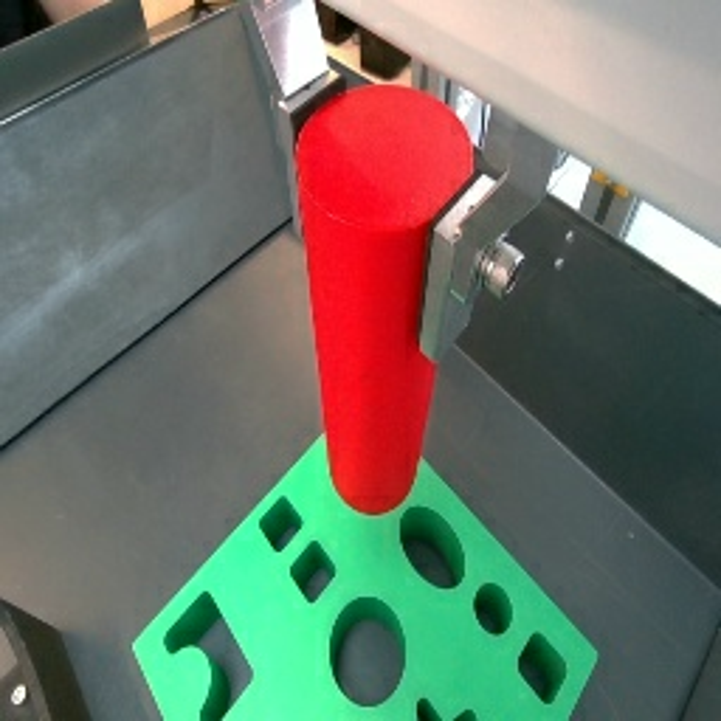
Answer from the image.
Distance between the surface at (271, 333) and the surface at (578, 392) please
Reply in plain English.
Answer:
As the crow flies, the surface at (271, 333) to the surface at (578, 392) is 314 mm.
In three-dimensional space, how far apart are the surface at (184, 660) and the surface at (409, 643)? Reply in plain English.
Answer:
The estimated distance from the surface at (409, 643) to the surface at (184, 660) is 155 mm.
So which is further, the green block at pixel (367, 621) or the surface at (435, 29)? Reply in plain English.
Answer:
As for the green block at pixel (367, 621) and the surface at (435, 29), the farther away is the green block at pixel (367, 621).
